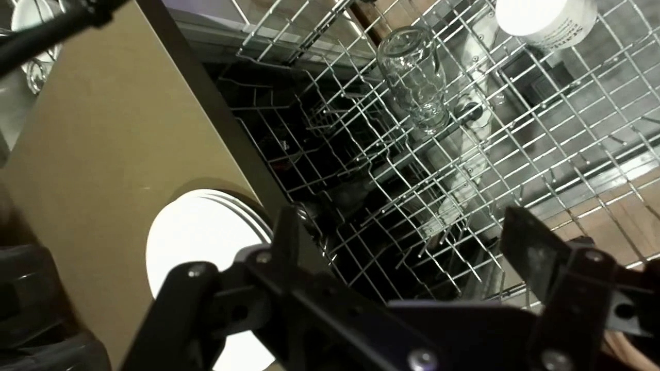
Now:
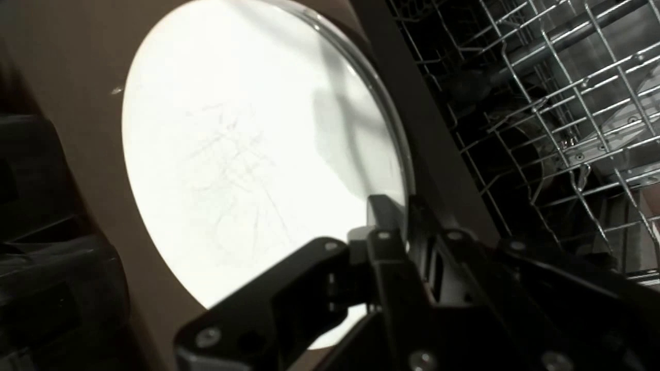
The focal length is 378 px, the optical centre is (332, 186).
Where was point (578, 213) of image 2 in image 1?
[436, 268]
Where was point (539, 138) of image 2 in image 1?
[402, 221]
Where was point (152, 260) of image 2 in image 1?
hidden
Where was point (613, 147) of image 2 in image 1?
[447, 222]
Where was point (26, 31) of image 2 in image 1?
[31, 185]
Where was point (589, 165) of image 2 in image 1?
[432, 237]
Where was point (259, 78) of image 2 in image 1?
[212, 230]
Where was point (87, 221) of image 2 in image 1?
[75, 324]
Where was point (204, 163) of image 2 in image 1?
hidden
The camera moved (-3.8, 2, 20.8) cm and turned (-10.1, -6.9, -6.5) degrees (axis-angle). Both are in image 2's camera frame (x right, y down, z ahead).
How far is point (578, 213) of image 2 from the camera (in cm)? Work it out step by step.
Match in image 1: (436, 268)
Lens distortion: small
Corrected for the turn = (436, 268) rotated by (10.1, 6.9, 6.5) degrees = (477, 216)
Disparity in x = 477 - 578 = -101 px
Pixels from centre = 477 - 332 = 145 px
Depth = (focal length * move right - pixels from centre * move ahead) / disparity = (378 * (-3.8) - 145 * 20.8) / (-101) = (-1436.4 - 3016) / (-101) = -4452.4 / (-101) = 44.1 cm
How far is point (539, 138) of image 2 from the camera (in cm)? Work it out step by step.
Match in image 1: (402, 221)
Lens distortion: small
Corrected for the turn = (402, 221) rotated by (10.1, 6.9, 6.5) degrees = (449, 165)
Disparity in x = 449 - 539 = -90 px
Pixels from centre = 449 - 332 = 117 px
Depth = (focal length * move right - pixels from centre * move ahead) / disparity = (378 * (-3.8) - 117 * 20.8) / (-90) = (-1436.4 - 2433.6) / (-90) = -3870 / (-90) = 43.0 cm
